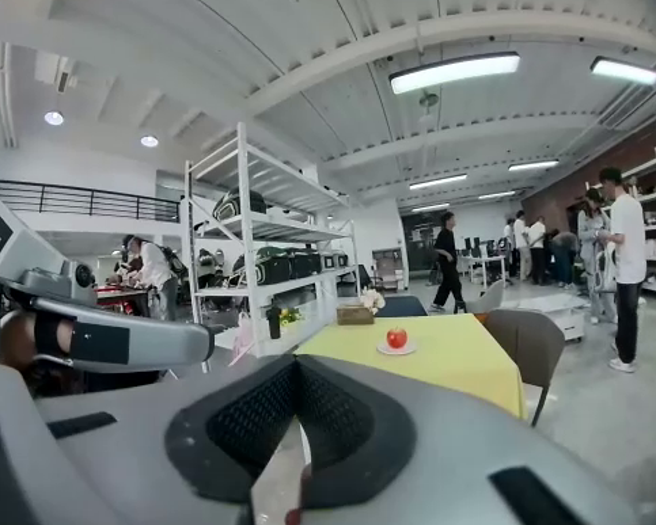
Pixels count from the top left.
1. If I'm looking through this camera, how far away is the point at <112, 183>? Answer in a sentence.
From where the picture was taken, the point at <112, 183> is about 359.1 centimetres away.
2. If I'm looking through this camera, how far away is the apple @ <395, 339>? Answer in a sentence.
From where the picture was taken, the apple @ <395, 339> is about 76.8 centimetres away.
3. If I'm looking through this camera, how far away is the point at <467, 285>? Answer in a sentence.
From where the picture was taken, the point at <467, 285> is about 518.8 centimetres away.
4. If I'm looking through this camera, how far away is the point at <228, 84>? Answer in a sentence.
From where the picture was taken, the point at <228, 84> is about 144.6 centimetres away.
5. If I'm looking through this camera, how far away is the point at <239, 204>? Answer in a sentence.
From where the picture was taken, the point at <239, 204> is about 118.8 centimetres away.
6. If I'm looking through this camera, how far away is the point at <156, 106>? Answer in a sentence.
From where the picture was taken, the point at <156, 106> is about 168.1 centimetres away.
